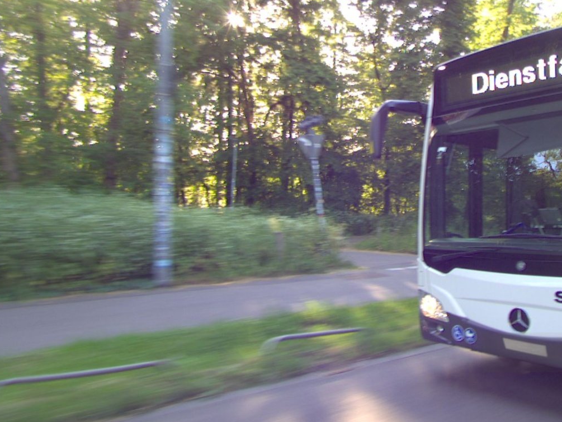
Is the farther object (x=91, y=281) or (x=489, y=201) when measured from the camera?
(x=91, y=281)

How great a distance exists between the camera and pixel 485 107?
194 inches

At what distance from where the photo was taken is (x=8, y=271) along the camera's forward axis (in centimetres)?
845

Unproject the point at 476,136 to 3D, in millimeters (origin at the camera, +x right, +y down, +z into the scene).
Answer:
(2144, -780, 5867)

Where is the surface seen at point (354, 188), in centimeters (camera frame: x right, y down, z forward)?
(375, -110, 2762)

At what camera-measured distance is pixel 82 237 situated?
30.1ft

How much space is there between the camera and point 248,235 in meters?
11.5

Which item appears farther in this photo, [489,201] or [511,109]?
[489,201]

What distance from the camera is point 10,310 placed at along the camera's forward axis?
7591 millimetres

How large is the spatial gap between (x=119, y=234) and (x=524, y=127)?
272 inches

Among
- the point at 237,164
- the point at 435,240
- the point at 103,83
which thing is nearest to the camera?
the point at 435,240

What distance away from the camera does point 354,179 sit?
2798 centimetres

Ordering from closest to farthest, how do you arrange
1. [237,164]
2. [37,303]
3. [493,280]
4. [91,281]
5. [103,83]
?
[493,280] < [37,303] < [91,281] < [103,83] < [237,164]

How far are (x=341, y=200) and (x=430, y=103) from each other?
21.7 meters

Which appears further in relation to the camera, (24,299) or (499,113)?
(24,299)

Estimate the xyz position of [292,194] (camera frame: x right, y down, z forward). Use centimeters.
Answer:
(60, -77, 2710)

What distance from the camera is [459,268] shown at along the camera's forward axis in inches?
199

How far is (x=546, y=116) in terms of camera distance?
14.9 feet

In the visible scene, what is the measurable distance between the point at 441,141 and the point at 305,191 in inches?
860

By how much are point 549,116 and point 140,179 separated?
56.7ft

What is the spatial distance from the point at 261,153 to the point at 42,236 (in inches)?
748

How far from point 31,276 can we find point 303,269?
202 inches

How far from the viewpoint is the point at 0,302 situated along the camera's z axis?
799 cm
